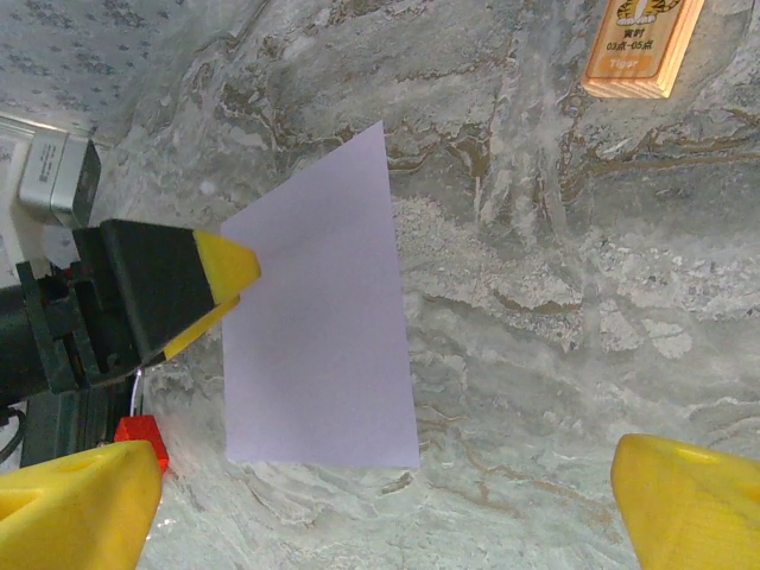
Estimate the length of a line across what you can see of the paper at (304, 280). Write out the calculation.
True size ≈ 19.7 cm
Opposite edges: (294, 175), (324, 463)
Size in the image = sqrt((324 - 294)^2 + (463 - 175)^2) = 290 px
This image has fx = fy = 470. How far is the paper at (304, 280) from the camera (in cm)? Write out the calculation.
Depth = focal length * true size / size in the image = 470 * 19.7 / 290 = 31.9 cm
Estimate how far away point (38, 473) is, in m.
0.08
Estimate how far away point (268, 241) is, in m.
0.35
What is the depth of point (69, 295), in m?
0.20
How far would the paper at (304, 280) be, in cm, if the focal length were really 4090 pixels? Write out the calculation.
Depth = focal length * true size / size in the image = 4090 * 19.7 / 290 = 277.8 cm
